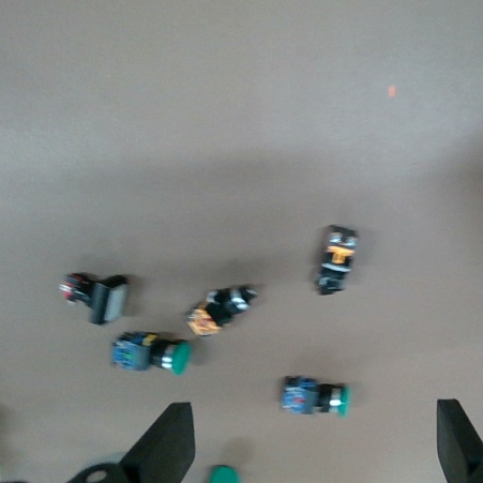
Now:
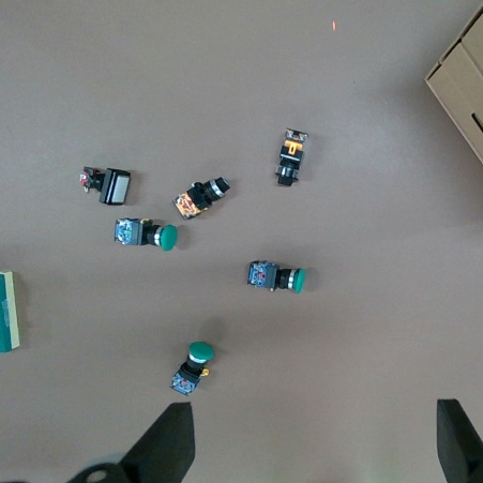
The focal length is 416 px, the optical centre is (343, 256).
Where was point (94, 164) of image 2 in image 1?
[79, 268]
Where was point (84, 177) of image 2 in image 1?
[67, 289]
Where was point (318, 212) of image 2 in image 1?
[366, 320]
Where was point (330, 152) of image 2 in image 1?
[382, 249]
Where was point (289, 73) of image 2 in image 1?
[332, 152]
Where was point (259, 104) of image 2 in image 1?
[293, 191]
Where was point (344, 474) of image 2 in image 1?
out of view
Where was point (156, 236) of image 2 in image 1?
[165, 359]
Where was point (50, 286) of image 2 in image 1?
[33, 411]
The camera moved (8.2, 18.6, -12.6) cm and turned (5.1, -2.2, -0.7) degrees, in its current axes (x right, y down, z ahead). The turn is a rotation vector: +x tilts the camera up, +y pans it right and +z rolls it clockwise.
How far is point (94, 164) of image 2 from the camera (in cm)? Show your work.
Same point in image 1: (79, 268)
Lens distortion: small
Corrected for the turn = (79, 268) rotated by (-5.1, 2.2, 0.7) degrees = (99, 301)
Disparity in y = 301 - 164 = 137 px
Pixels from centre = 301 - 256 = 45 px
Depth = (focal length * move down - pixels from centre * move ahead) / disparity = (416 * 18.6 - 45 * (-12.6)) / 137 = (7737.6 - (-567)) / 137 = 8304.6 / 137 = 60.6 cm
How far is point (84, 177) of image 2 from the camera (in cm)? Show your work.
Same point in image 1: (67, 289)
Lens distortion: small
Corrected for the turn = (67, 289) rotated by (-5.1, 2.2, 0.7) degrees = (86, 322)
Disparity in y = 322 - 177 = 145 px
Pixels from centre = 322 - 256 = 66 px
Depth = (focal length * move down - pixels from centre * move ahead) / disparity = (416 * 18.6 - 66 * (-12.6)) / 145 = (7737.6 - (-831.6)) / 145 = 8569.2 / 145 = 59.1 cm
